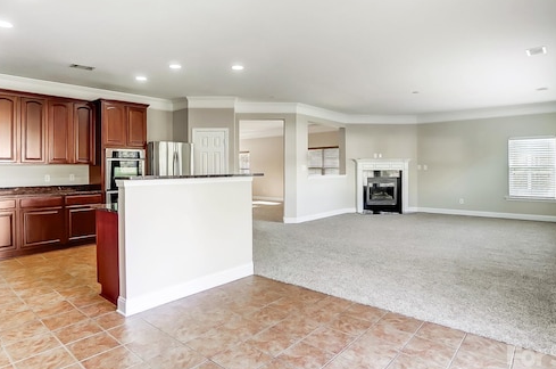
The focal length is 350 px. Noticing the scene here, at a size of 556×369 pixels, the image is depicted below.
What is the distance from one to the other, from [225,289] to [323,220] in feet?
15.8

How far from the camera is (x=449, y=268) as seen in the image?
4395 millimetres

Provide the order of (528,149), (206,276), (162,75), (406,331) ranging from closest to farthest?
(406,331) → (206,276) → (162,75) → (528,149)

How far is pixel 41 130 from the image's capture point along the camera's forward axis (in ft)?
16.8

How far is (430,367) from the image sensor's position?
227cm

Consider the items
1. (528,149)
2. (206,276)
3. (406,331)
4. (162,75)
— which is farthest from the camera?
(528,149)

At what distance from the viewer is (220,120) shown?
268 inches

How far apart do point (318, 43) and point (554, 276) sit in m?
3.66

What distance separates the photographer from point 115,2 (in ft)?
9.26

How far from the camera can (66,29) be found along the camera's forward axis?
3297 mm

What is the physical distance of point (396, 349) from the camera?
2490 millimetres

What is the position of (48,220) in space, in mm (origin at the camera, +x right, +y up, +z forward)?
(-3329, -517, 4993)

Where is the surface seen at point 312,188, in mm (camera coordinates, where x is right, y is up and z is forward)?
(782, -85, 8326)

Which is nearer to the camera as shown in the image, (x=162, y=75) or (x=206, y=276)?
(x=206, y=276)

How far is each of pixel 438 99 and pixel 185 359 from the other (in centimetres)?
686

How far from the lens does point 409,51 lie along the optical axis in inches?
166

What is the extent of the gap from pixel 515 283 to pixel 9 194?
6.31m

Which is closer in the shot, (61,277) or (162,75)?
(61,277)

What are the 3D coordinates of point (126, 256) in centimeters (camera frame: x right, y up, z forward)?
(-128, -61, 296)

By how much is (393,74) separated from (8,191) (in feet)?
19.1

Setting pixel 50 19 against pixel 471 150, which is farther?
pixel 471 150

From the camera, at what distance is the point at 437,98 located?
7132 mm

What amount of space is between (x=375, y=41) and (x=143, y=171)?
4412mm
